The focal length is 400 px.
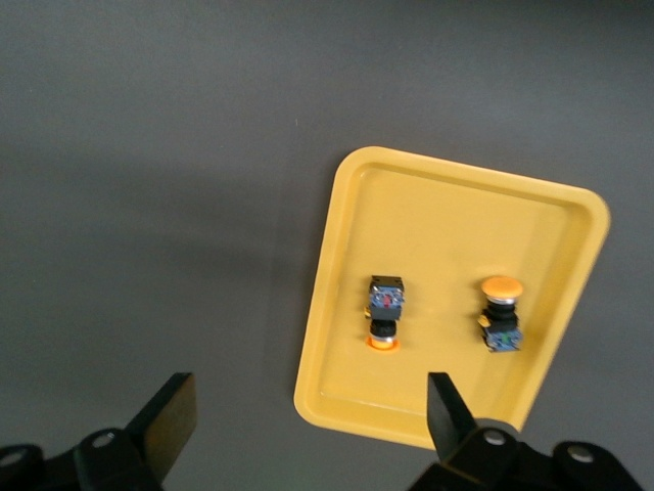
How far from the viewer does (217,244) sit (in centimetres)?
44.4

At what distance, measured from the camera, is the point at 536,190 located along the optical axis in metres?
0.372

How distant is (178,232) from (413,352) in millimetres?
303

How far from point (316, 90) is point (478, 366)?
0.358m

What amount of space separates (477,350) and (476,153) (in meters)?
0.224

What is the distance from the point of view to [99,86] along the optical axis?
1.308 feet

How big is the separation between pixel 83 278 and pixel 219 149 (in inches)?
9.28

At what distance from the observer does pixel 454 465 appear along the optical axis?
0.092 m

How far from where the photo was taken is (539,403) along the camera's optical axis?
47.6 cm

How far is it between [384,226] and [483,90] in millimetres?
161

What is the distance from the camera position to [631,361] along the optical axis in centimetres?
44.8

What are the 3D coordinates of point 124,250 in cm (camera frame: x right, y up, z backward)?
(-23.8, -0.4, -45.5)

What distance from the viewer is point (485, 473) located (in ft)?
0.297

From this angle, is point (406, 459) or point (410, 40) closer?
point (410, 40)

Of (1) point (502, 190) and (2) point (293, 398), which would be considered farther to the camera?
(2) point (293, 398)

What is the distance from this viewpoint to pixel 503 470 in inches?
3.63

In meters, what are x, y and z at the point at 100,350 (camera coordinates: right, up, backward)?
(-0.293, -0.132, -0.501)

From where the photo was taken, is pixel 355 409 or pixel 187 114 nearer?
pixel 187 114

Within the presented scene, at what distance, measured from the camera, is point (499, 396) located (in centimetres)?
47.2

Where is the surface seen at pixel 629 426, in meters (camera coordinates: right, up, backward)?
(0.364, -0.217, -0.476)

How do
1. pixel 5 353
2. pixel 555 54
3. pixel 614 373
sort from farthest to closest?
pixel 5 353
pixel 614 373
pixel 555 54

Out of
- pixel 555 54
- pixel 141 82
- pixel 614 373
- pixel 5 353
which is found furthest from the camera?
pixel 5 353

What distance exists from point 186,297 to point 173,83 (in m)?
0.236
